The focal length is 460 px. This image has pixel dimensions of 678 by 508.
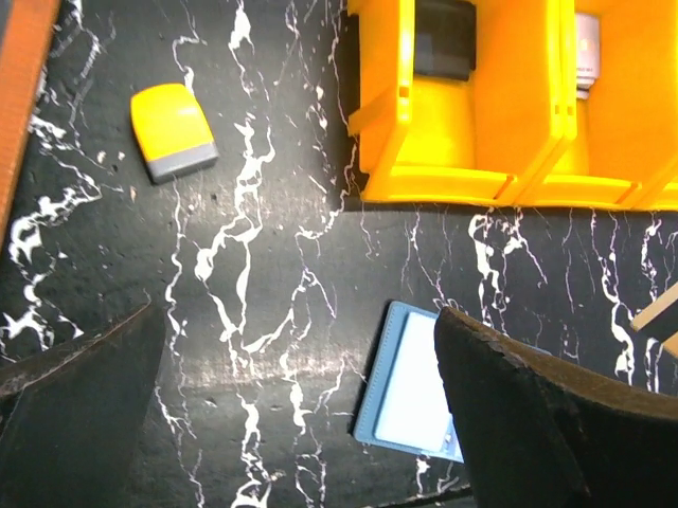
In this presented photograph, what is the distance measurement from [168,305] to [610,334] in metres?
0.382

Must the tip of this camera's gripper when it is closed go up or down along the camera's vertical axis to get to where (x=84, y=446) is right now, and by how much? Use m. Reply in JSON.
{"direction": "down", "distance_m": 0.022}

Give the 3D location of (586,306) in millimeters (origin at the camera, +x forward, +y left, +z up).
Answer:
(418, -217, -46)

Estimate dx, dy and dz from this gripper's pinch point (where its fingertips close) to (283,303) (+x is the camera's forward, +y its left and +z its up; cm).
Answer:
(16.6, 2.5, -1.5)

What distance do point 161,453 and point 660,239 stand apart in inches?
18.63

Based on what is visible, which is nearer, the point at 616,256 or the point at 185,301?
the point at 185,301

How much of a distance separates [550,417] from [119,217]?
266mm

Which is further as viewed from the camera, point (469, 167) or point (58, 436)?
point (469, 167)

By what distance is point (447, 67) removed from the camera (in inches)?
14.06

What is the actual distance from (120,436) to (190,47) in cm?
26.4

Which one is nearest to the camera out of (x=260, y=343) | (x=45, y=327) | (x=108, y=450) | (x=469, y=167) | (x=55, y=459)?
(x=55, y=459)

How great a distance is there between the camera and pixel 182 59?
0.963ft

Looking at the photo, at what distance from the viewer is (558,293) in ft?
1.334

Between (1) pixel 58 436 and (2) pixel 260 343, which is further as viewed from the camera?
(2) pixel 260 343

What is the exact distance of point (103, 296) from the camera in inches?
10.70

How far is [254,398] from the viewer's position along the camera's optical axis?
30.5 centimetres

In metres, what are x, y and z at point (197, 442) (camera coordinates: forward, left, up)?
(0.290, 0.092, -0.123)

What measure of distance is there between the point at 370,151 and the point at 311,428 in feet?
0.641

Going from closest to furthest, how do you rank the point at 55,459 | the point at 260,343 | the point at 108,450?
the point at 55,459, the point at 108,450, the point at 260,343

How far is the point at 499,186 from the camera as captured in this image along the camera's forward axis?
0.334 metres

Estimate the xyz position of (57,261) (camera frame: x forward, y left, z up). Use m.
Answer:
(0.262, 0.170, -0.005)

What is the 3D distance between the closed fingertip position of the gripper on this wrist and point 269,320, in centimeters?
16.7

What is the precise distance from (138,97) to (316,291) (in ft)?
0.554

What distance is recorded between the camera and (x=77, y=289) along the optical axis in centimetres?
26.6

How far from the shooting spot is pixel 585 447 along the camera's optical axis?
73 millimetres

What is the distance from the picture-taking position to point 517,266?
0.391 m

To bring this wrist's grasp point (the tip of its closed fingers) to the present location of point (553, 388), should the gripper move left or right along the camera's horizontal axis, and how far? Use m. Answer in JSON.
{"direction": "right", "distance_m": 0.052}
